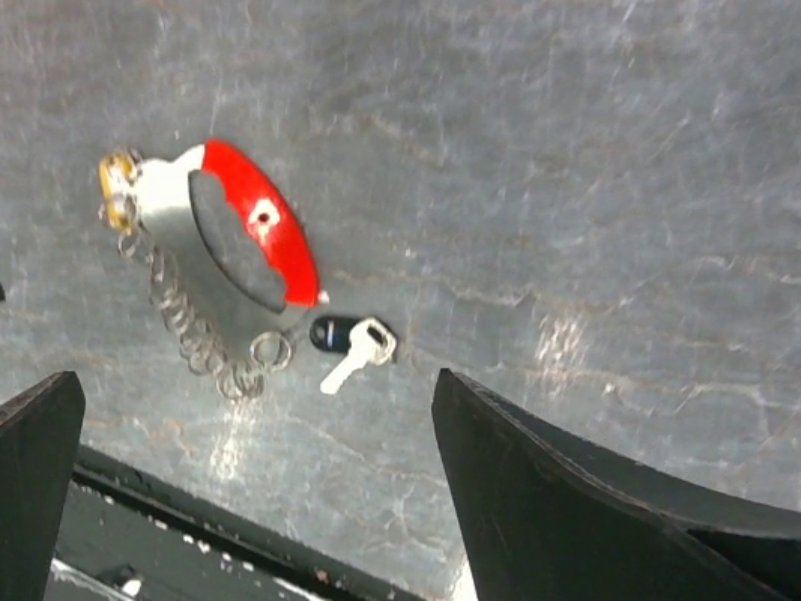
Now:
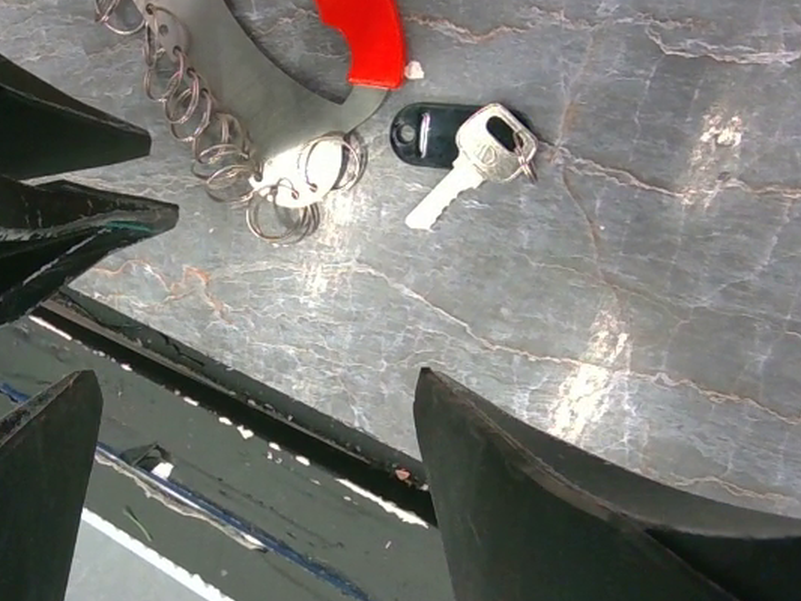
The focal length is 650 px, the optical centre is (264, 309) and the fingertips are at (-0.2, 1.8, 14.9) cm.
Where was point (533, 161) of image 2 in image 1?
[394, 352]
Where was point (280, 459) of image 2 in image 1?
[230, 567]
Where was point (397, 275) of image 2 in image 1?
[315, 423]
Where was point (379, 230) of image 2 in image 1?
[303, 393]
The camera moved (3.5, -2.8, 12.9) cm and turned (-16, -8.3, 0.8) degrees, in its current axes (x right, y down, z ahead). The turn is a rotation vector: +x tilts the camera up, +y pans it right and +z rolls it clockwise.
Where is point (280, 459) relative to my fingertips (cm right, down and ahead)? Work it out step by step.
Match in image 1: (230, 567)
Lens distortion: small
Corrected for the turn = (230, 567) rotated by (16, 8.3, -0.8) degrees = (326, 373)
Shift in y = 373 - 459 = -86 px
Pixels from centre = 373 - 309 = 64 px
Depth = (focal length * move down - pixels from centre * move ahead) / shift = (650 * (-2.8) - 64 * 12.9) / (-86) = (-1820 - 825.6) / (-86) = -2645.6 / (-86) = 30.8 cm
Right of the camera = (x - centre x) * depth / focal length = (280 - 264) * 30.8 / 650 = 0.8 cm
Down from the camera = (y - centre y) * depth / focal length = (459 - 309) * 30.8 / 650 = 7.1 cm
Offset = (right, down, depth) - fingertips = (0.8, 7.1, 30.8) - (-0.2, 1.8, 14.9) = (1.0, 5.3, 15.9) cm
Between the fingers? no
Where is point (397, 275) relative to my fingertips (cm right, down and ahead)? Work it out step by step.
Match in image 1: (315, 423)
Lens distortion: small
Corrected for the turn = (315, 423) rotated by (16, 8.3, -0.8) degrees = (412, 239)
Shift in y = 239 - 275 = -36 px
Pixels from centre = 239 - 309 = -70 px
Depth = (focal length * move down - pixels from centre * move ahead) / shift = (650 * (-2.8) - (-70) * 12.9) / (-36) = (-1820 - (-903)) / (-36) = -917 / (-36) = 25.5 cm
Right of the camera = (x - centre x) * depth / focal length = (397 - 264) * 25.5 / 650 = 5.2 cm
Down from the camera = (y - centre y) * depth / focal length = (275 - 309) * 25.5 / 650 = -1.3 cm
Offset = (right, down, depth) - fingertips = (5.2, -1.3, 25.5) - (-0.2, 1.8, 14.9) = (5.4, -3.1, 10.6) cm
Between the fingers? no
